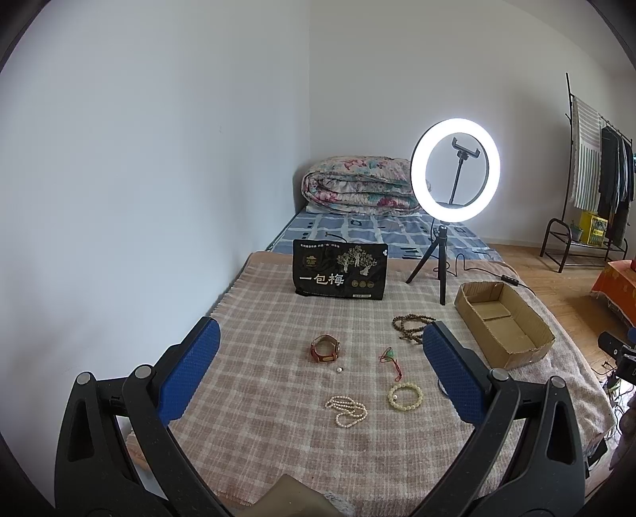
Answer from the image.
Which one is deeper in the image, point (485, 278) or the small pearl located at (339, 370)? Reply in plain English. Answer: Point (485, 278) is further.
What's the depth of the empty cardboard box located at (502, 322) in this frame? Reply in plain English. Answer: About 18.6 in from the camera.
how far apart the folded quilt located at (357, 187) and the checked blanket located at (278, 318)
Reply in plain English. Answer: Somewhere around 39.7 in.
Would you say the green charm located at (390, 355) is behind the checked blanket located at (278, 318), depth-wise, from the camera's view? Answer: No
What distance separates the green charm located at (390, 355) from point (405, 306)? Reply in plain English. Answer: roughly 7.2 in
